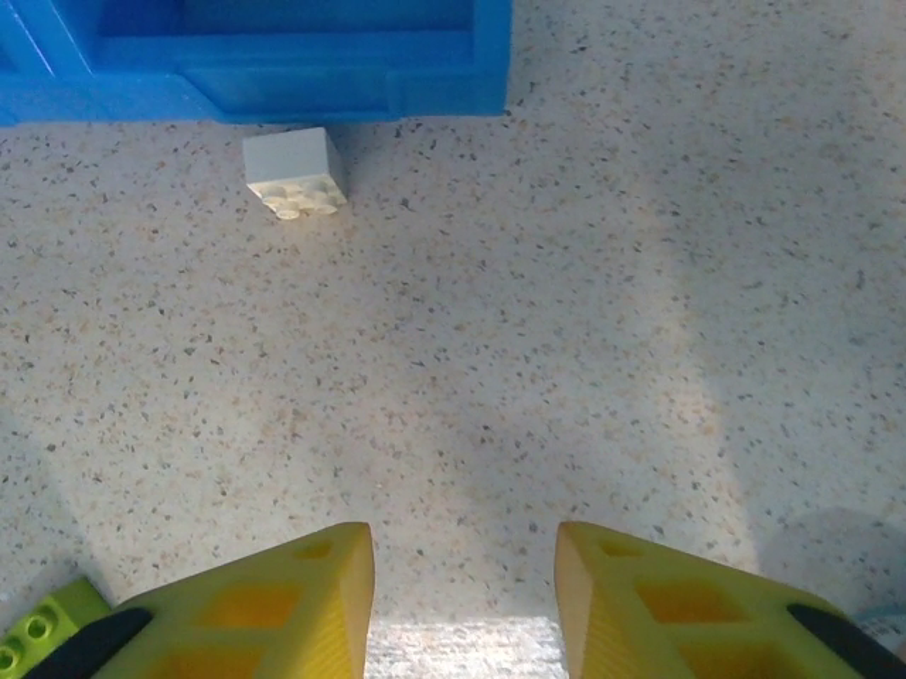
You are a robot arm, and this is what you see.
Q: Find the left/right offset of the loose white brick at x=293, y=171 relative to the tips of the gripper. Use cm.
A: Left: 6 cm.
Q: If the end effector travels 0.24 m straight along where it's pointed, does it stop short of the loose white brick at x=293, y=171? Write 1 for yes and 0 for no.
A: 0
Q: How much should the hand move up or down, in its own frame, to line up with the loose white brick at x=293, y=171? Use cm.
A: Up: 4 cm.
